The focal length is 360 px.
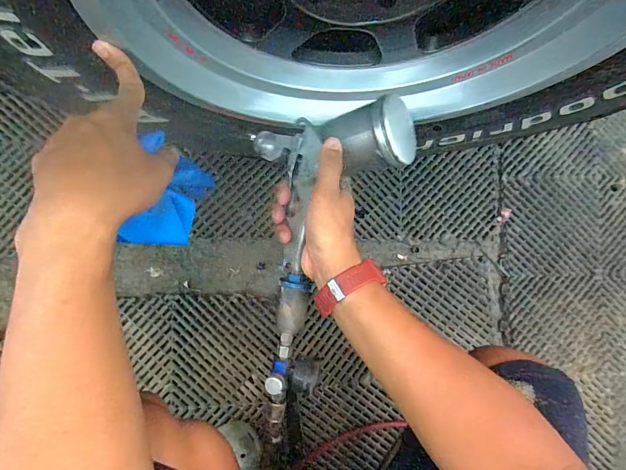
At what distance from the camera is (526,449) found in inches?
10.66

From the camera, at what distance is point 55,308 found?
216mm

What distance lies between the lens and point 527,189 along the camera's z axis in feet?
2.452

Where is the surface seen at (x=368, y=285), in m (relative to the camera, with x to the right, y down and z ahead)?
(0.054, 0.049, 0.348)

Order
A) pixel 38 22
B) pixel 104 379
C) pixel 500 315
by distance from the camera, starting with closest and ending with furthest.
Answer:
pixel 104 379 < pixel 38 22 < pixel 500 315

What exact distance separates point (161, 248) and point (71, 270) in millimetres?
478

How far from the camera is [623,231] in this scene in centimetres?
75.9

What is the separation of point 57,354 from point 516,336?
2.539 ft

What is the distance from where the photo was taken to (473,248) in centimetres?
74.1

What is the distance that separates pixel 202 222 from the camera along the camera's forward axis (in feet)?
2.218

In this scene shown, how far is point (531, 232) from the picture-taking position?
0.748 meters

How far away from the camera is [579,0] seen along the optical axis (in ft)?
1.094

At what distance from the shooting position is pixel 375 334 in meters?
0.332

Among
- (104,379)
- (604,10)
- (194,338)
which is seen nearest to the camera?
(104,379)

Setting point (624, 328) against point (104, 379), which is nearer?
point (104, 379)

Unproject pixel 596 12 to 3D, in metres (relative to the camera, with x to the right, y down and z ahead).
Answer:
(0.257, -0.202, 0.327)

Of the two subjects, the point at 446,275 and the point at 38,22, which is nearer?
the point at 38,22

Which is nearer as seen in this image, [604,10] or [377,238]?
[604,10]

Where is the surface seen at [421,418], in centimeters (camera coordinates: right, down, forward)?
(9.3, 15.7, 30.9)

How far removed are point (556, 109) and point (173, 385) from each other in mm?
722

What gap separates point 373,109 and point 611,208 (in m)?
0.677

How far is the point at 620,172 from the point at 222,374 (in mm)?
905
